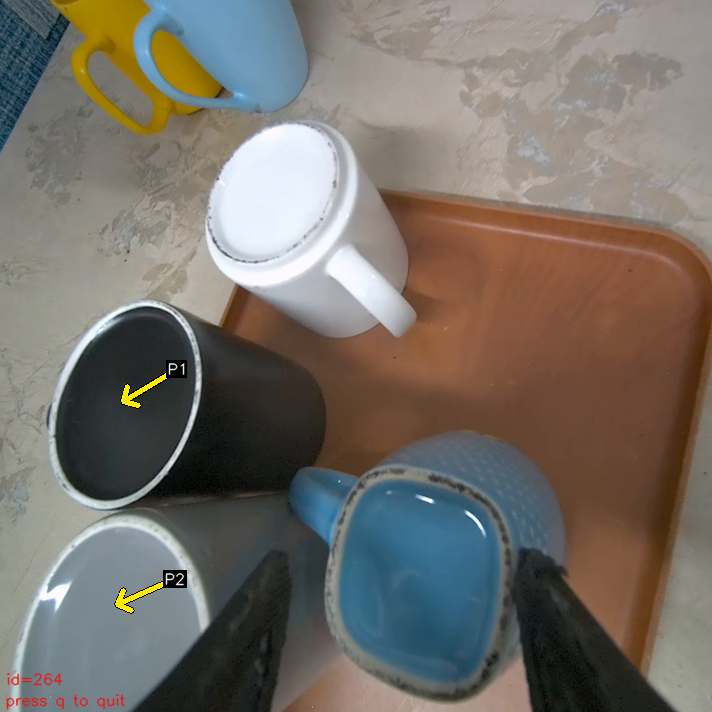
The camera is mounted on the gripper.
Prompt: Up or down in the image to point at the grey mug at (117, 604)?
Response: Down.

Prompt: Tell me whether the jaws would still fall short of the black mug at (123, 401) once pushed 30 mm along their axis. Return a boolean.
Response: True

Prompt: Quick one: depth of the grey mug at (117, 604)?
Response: 122 mm.

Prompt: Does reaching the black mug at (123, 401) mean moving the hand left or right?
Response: Left.

